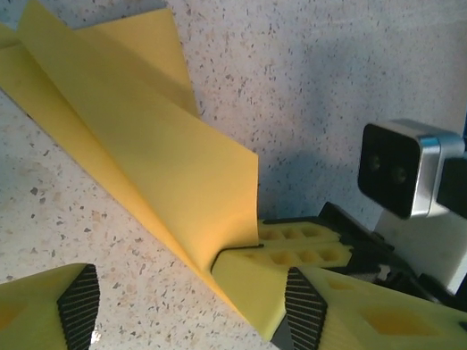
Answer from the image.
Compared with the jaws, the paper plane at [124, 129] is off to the left.
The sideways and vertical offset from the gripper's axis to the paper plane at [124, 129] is 2.5 cm to the left and 2.4 cm up.
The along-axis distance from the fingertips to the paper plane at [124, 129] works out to 4.8 cm.
